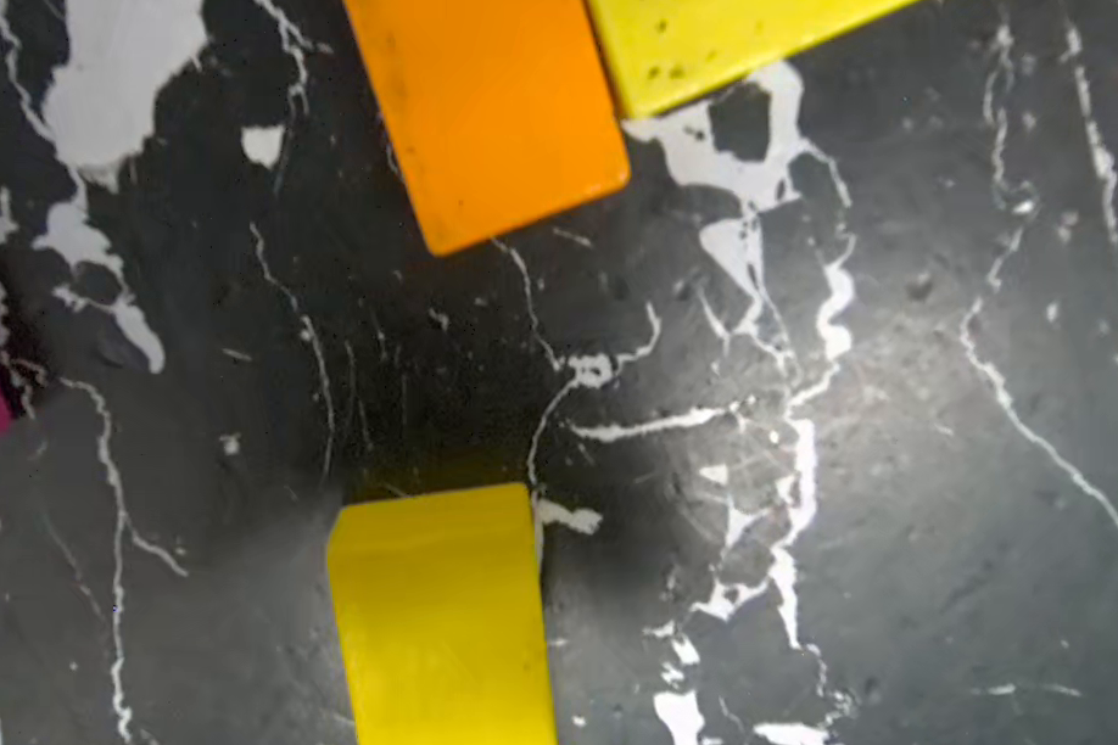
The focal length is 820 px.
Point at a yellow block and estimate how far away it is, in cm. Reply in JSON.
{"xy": [429, 559], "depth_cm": 10.7}
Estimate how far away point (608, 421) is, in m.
0.13
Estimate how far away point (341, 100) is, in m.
0.12
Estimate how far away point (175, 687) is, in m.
0.14
